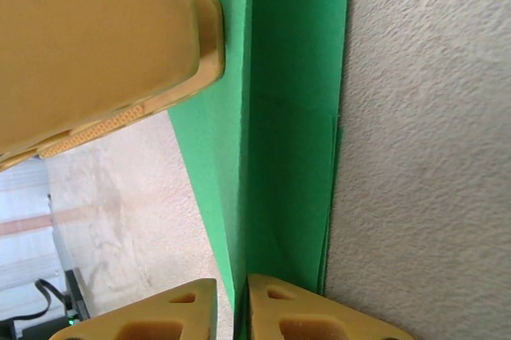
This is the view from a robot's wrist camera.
Measured against the claw, the paper at (293, 65) lies right.
The approach-axis offset between the TCP and the paper at (293, 65) is 10 millimeters.
